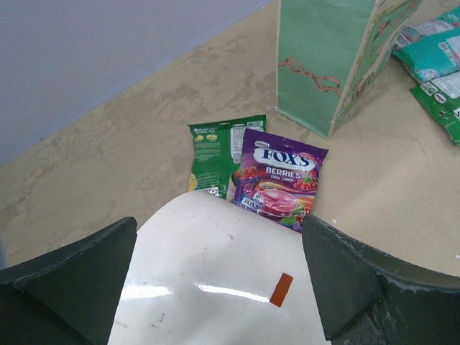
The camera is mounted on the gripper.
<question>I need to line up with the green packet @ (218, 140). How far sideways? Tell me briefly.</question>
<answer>1.6 cm left, approximately.</answer>
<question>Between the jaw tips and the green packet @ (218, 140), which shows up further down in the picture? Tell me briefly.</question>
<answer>In the picture, the jaw tips appear further down.</answer>
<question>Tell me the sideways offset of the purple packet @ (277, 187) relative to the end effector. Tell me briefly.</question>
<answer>Maybe 7.4 cm right.</answer>
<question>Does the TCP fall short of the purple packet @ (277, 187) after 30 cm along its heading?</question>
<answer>nope</answer>
